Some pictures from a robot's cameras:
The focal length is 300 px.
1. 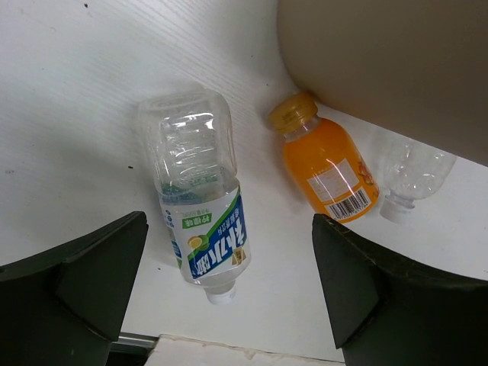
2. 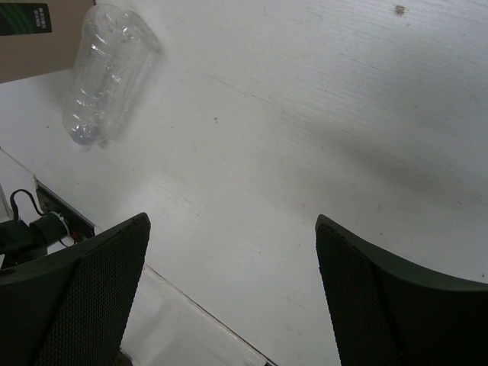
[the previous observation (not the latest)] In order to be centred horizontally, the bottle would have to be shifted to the left.
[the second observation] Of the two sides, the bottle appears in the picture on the left.
